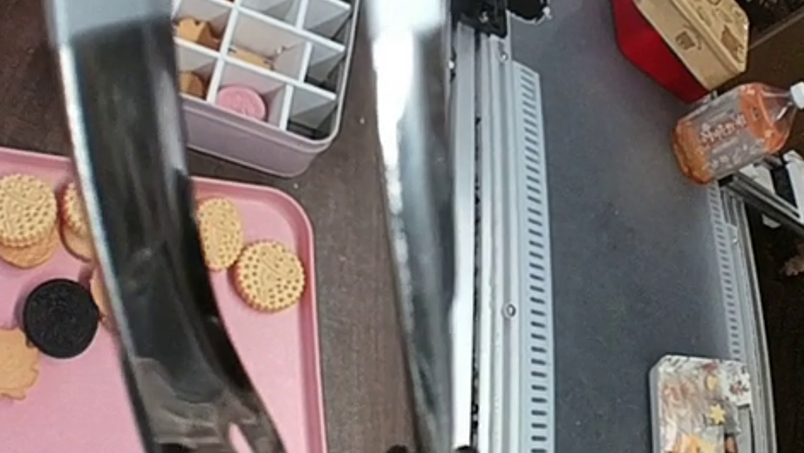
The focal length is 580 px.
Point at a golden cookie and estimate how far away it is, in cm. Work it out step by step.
Location: (270, 279)
Edge pixels: (269, 241), (269, 311)
Span in pixels = 311 − 241 = 70 px
True span ≈ 4.7 cm
Depth = focal length × true span ÷ span in pixels = 580 × 4.7 ÷ 70 = 38.9 cm
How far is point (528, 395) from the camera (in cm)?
45.1
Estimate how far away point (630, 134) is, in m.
0.694
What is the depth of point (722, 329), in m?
0.655
